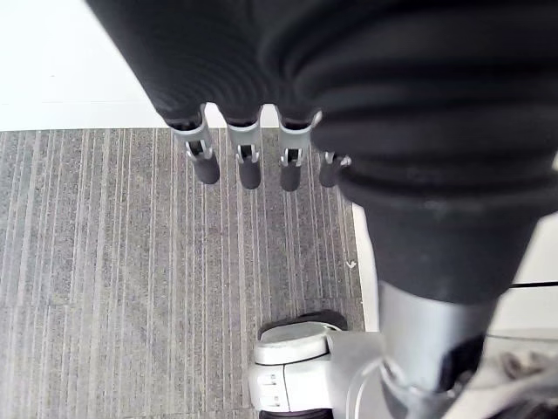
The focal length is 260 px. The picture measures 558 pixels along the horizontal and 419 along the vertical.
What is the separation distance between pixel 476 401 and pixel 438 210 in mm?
172

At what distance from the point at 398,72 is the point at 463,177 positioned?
3.0cm

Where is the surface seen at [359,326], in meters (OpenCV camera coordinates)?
(0.162, 0.250, 0.599)

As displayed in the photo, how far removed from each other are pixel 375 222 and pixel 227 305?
1.831ft

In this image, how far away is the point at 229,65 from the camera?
0.232 ft

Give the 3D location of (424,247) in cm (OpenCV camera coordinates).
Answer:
(4.3, 1.0, 8.4)

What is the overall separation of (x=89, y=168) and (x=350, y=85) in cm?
74.3

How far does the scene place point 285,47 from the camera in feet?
0.198

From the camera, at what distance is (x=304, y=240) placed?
2.061 feet

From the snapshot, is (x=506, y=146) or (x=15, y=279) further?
(x=15, y=279)

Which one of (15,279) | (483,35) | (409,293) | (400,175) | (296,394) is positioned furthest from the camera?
(15,279)

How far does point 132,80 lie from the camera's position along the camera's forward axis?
1.672 ft

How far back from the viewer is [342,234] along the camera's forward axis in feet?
2.097

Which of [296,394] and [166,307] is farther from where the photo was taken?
[166,307]

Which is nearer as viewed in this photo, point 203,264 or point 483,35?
point 483,35

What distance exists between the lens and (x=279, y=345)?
28.1cm

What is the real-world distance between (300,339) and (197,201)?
0.446m

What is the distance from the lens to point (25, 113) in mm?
573

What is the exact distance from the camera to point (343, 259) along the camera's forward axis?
627mm

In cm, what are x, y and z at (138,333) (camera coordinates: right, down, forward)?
(-31.5, 24.9, 55.4)

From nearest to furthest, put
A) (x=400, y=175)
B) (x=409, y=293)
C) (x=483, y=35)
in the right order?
(x=483, y=35) → (x=400, y=175) → (x=409, y=293)

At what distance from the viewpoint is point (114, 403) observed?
0.519 meters

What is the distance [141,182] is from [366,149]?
2.173 ft
